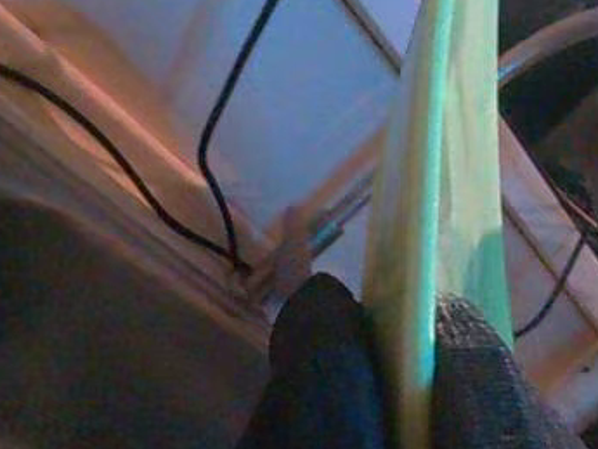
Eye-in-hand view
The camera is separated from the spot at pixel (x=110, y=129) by 49.9 centimeters.
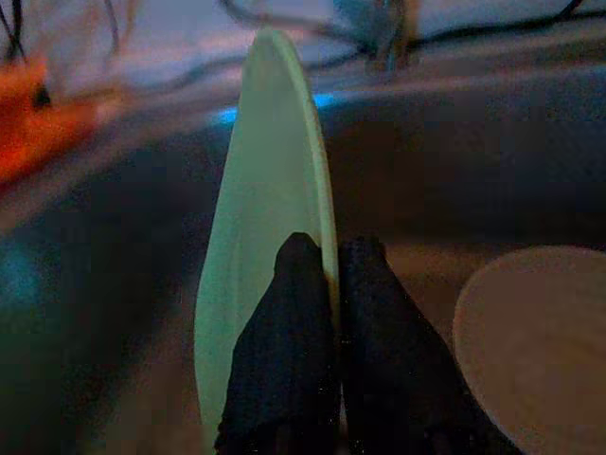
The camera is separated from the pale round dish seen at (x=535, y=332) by 29.1 centimeters.
